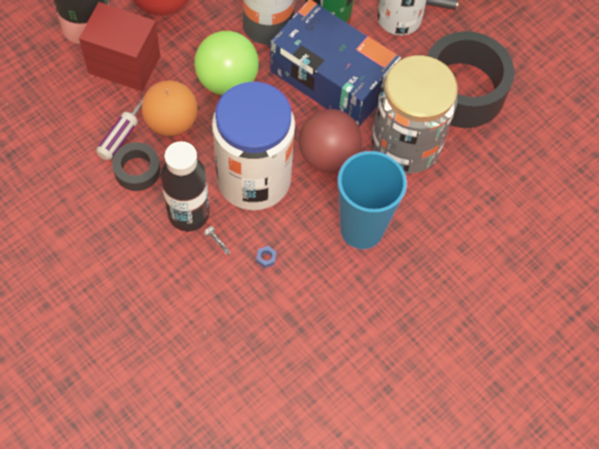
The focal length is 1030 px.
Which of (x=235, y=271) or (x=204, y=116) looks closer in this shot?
(x=235, y=271)

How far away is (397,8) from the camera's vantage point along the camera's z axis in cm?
118.3

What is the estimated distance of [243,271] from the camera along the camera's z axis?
1094 mm

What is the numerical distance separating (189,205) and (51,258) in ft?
0.537

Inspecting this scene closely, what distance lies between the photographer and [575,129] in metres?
1.184

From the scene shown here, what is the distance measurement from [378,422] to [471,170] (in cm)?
30.8

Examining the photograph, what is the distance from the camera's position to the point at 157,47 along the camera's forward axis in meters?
1.183

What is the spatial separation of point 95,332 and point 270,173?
0.792ft

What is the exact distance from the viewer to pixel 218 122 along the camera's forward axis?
3.312 ft

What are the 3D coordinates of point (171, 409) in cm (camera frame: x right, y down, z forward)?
(-12.7, 18.4, 102.8)

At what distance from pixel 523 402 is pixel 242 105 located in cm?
41.1

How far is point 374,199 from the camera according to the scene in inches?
43.32

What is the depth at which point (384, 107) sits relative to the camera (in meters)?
1.066

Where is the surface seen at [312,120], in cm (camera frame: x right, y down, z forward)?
(1.4, -11.2, 110.7)

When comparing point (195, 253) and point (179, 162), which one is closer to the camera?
point (179, 162)

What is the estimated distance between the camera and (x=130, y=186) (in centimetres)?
112.0
